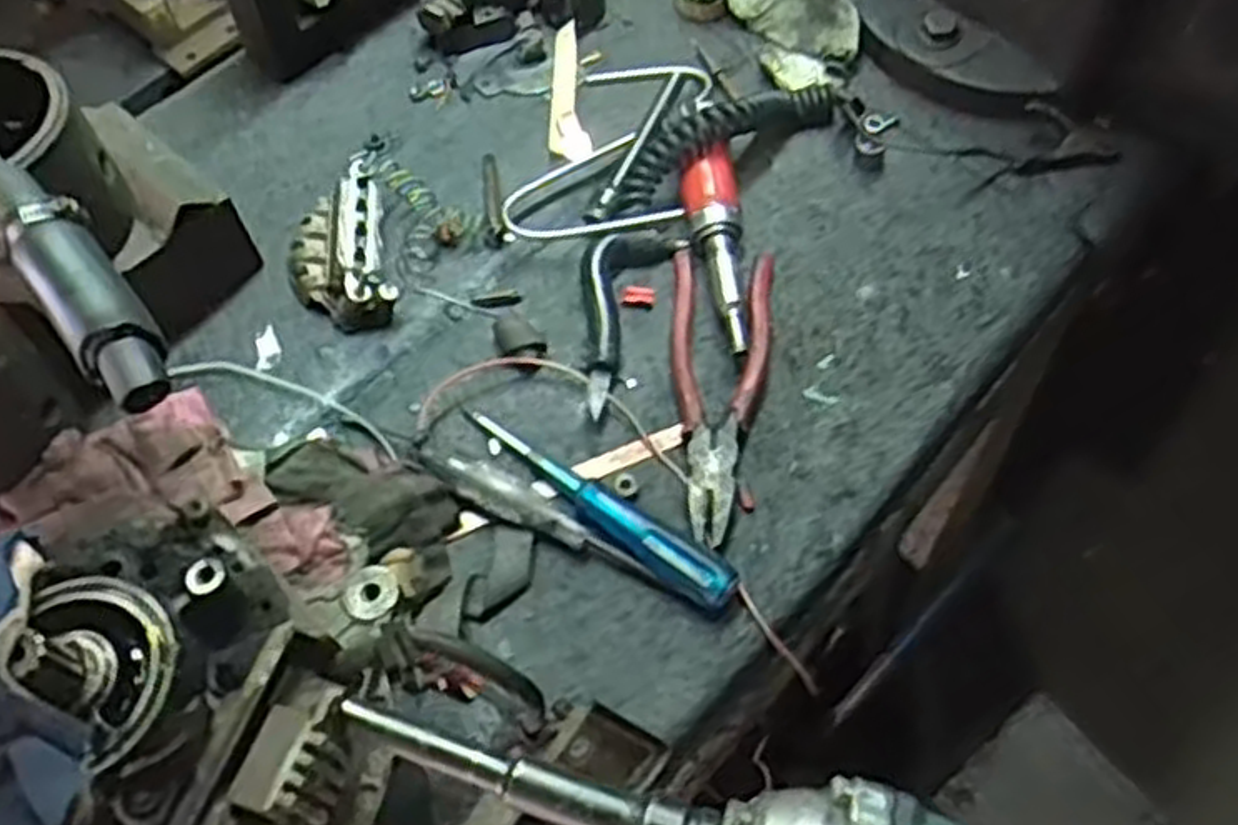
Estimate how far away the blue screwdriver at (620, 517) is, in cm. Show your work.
Edges: (469, 412), (735, 600)
Physical size across the line of sight ≈ 18.6 cm
Apparent size = sqrt((735 - 469)^2 + (600 - 412)^2) = 326 px
Focal length ≈ 1070 px
Distance from the camera = focal length * physical size / apparent size = 1070 * 18.6 / 326 = 61.0 cm
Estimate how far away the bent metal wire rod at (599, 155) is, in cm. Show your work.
Edges: (664, 66), (529, 241)
Physical size across the line of sight ≈ 15.3 cm
Apparent size = sqrt((664 - 529)^2 + (241 - 66)^2) = 221 px
Distance from the camera = focal length * physical size / apparent size = 1070 * 15.3 / 221 = 74.1 cm
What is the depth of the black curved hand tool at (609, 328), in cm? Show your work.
Edges: (673, 236), (590, 422)
Physical size across the line of sight ≈ 13.0 cm
Apparent size = sqrt((673 - 590)^2 + (422 - 236)^2) = 204 px
Distance from the camera = focal length * physical size / apparent size = 1070 * 13.0 / 204 = 68.2 cm
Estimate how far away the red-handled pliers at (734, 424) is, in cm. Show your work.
Edges: (768, 254), (716, 550)
Physical size across the line of sight ≈ 18.4 cm
Apparent size = sqrt((768 - 716)^2 + (550 - 254)^2) = 301 px
Distance from the camera = focal length * physical size / apparent size = 1070 * 18.4 / 301 = 65.4 cm
